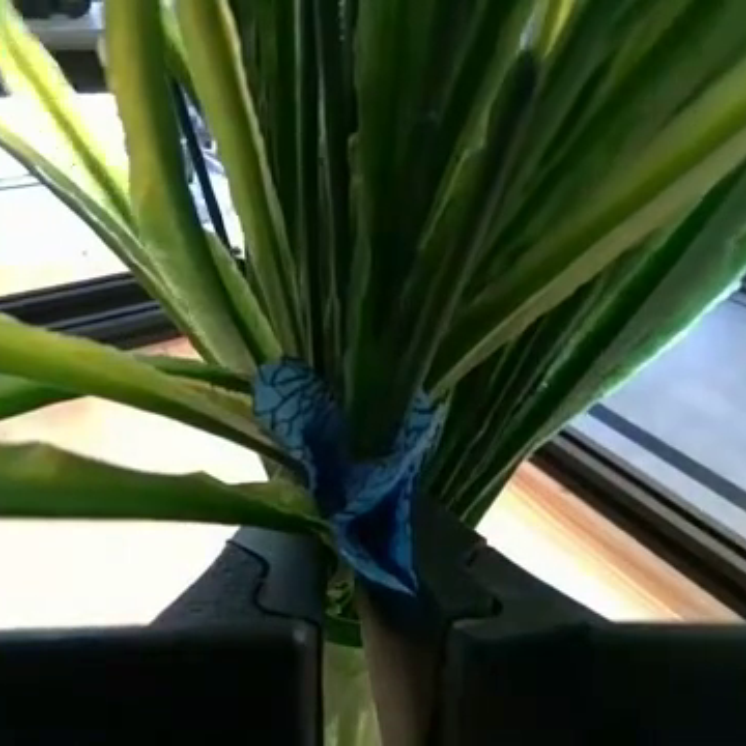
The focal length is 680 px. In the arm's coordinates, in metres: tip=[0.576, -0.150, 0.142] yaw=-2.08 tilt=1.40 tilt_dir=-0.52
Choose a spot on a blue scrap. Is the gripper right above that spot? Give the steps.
Blue scrap: pixel (338, 461)
Where the gripper would land: (349, 488)
Error right in the picture ≈ -0.004 m
Error up in the picture ≈ -0.011 m, ignoring height (the point only appears above the landing spot because of the viewpoint)
Picture right, in the arm's axes = (cos(yaw), sin(yaw)) = (cos(-2.08), sin(-2.08)) = (-0.487, -0.873)
Picture up, in the arm's axes = (-sin(yaw), cos(yaw)) = (0.873, -0.487)
Move = error right × picture right + error up × picture up = -0.004 × (-0.487, -0.873) + (-0.011) × (0.873, -0.487) = (-0.008, 0.009) m
New position = tip + move = (0.576, -0.150) + (-0.008, 0.009) = (0.568, -0.141) m
Length of the move = √((-0.008)² + 0.009²) = 0.012 m
Lined up (within 0.02 m)? 0.012 < 0.02, so yes
